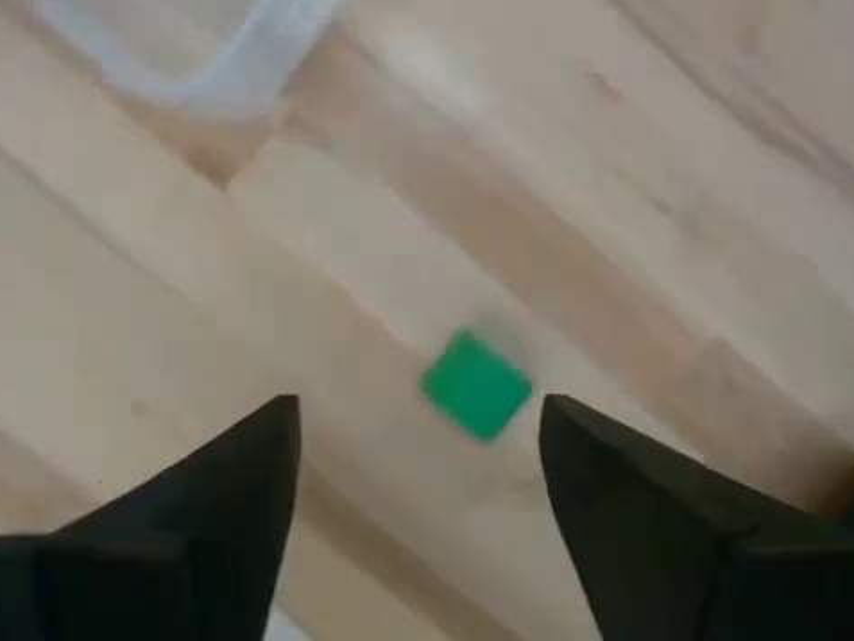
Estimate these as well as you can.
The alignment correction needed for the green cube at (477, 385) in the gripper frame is 0.031 m to the right and 0.045 m down.
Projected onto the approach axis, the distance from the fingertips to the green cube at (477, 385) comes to 0.103 m.
